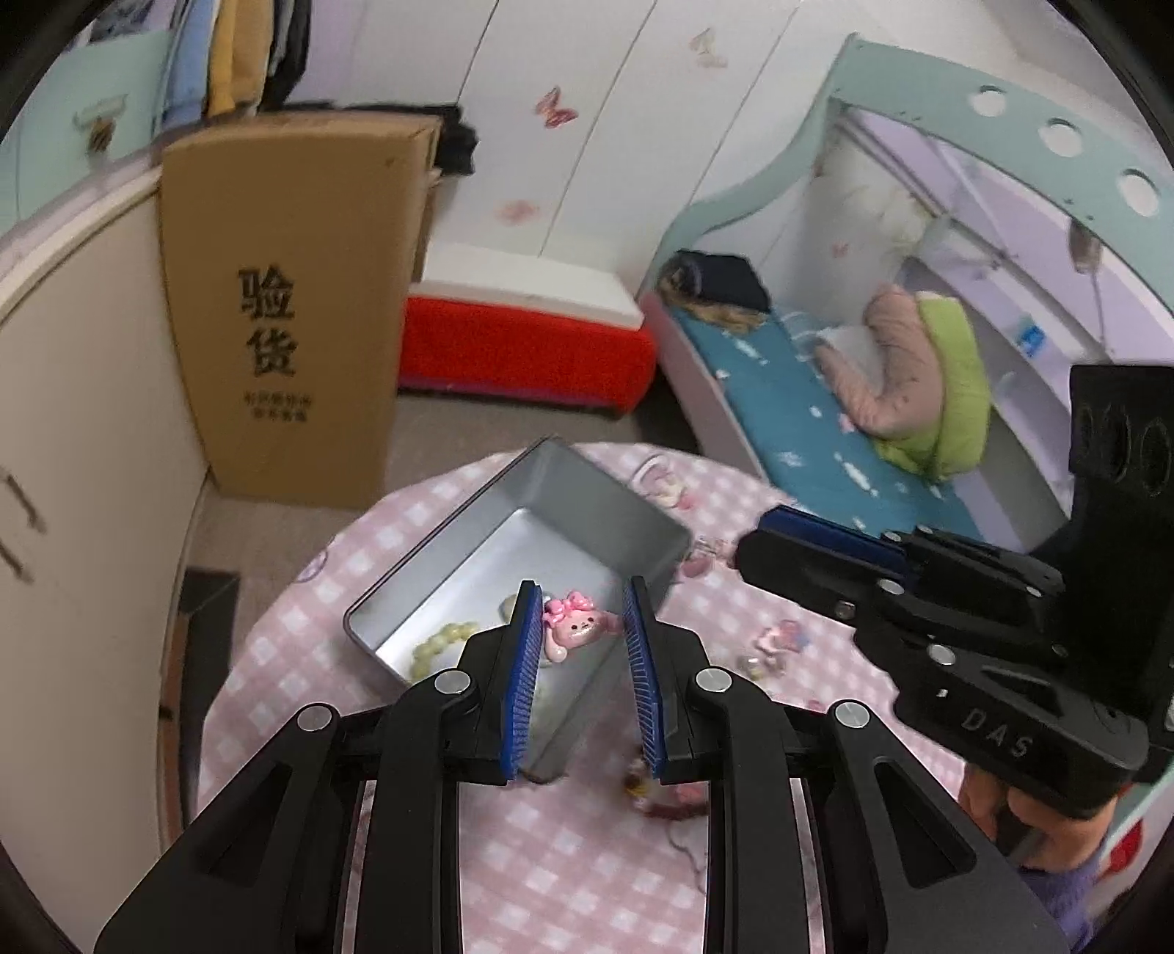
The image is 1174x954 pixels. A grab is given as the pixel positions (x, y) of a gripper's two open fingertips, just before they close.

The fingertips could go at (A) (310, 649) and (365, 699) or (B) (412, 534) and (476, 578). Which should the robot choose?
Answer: B

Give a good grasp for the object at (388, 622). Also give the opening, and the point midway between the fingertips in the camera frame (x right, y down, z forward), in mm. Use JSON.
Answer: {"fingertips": [[469, 492], [517, 526]], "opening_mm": 31, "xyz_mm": [-44, 10, 229]}

